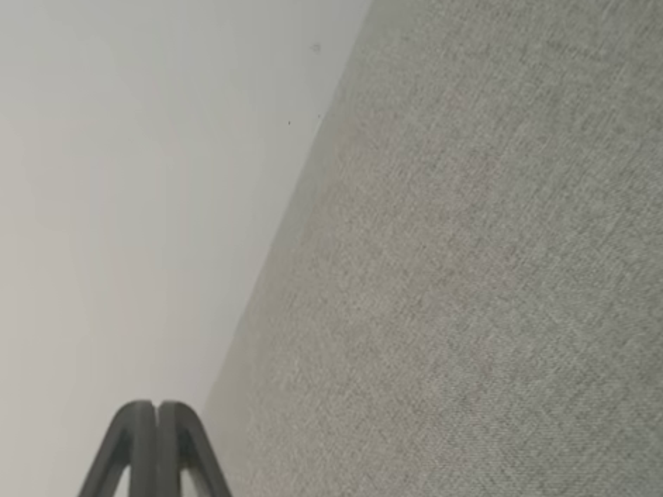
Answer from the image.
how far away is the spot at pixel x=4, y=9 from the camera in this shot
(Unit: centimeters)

The depth is 49.0 cm.

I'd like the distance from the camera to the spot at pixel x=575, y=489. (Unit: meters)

That's 0.182 m.

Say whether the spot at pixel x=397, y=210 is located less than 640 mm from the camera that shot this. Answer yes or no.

yes

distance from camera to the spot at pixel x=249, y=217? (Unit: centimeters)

Its depth is about 59.9 cm.

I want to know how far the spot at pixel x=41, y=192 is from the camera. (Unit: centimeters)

Its depth is about 53.3 cm.

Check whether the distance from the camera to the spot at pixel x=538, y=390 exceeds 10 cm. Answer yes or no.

yes

